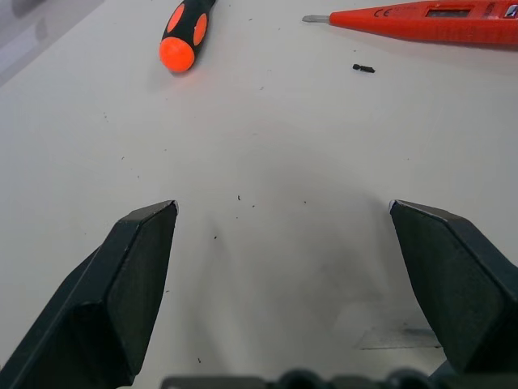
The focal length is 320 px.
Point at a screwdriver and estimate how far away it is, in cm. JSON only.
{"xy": [186, 28], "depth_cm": 18.5}
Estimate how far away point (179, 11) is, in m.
0.193
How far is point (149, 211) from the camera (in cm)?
8.5
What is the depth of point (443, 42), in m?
0.138
